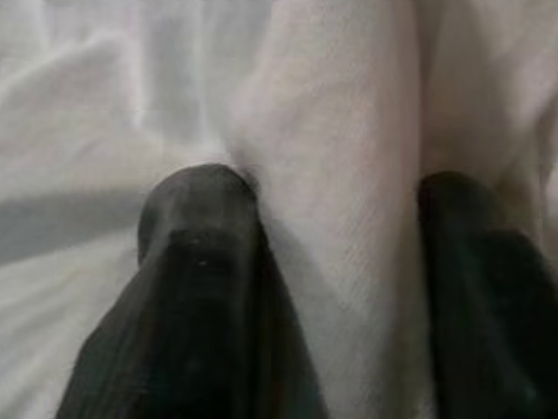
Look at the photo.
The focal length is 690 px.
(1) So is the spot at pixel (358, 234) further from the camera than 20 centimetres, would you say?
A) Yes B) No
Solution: B
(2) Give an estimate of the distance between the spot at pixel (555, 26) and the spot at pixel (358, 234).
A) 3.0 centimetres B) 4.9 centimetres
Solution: B
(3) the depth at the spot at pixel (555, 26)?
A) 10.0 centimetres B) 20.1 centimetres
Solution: A
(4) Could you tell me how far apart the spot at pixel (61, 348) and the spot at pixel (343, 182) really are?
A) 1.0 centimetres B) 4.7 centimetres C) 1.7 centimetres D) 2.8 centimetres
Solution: B
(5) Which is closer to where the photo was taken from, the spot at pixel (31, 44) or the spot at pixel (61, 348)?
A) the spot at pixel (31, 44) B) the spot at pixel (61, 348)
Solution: B
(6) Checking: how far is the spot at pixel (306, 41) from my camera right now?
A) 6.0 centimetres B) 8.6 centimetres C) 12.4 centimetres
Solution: B
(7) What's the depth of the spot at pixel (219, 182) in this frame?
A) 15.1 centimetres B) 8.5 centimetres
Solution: B
